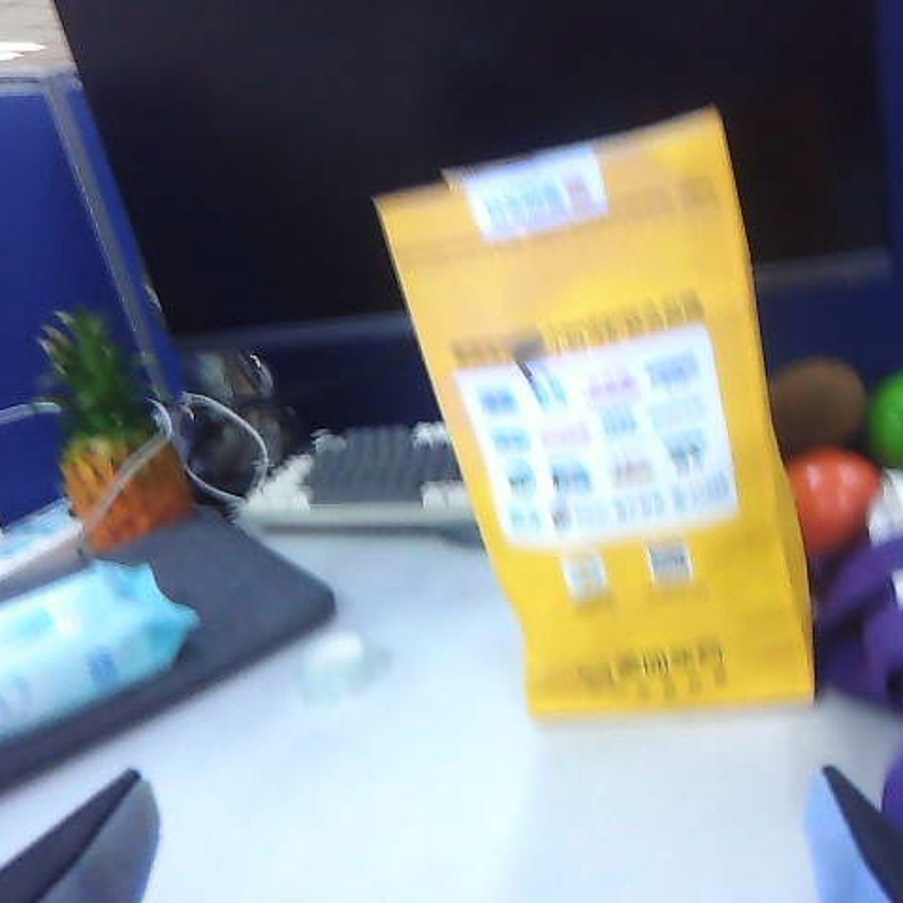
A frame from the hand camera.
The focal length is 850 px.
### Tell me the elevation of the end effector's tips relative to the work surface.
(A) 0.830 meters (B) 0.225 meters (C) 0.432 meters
B

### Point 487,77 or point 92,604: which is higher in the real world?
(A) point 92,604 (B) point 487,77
B

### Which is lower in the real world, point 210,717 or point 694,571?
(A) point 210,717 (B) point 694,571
A

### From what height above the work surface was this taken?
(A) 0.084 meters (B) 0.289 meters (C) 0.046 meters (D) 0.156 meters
B

